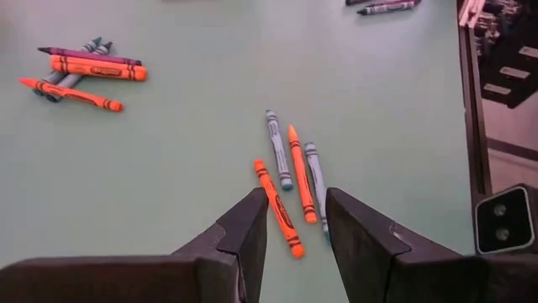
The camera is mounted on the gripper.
**Question:** Is the gripper's aim off the orange crayon at (282, 218) by no more than 0.03 m?
**Answer:** Nope.

**Question:** how far till the fingertips are even with the purple crayon at (53, 50)
A rough figure will do.
**Answer:** 0.18 m.

**Question:** The blue crayon at (55, 77), left of the hand or right of it?
**Answer:** Left.

**Question:** How far should the end effector advance along its axis to be level with the blue crayon at (55, 77)? A rough figure will do.
**Answer:** 0.17 m.

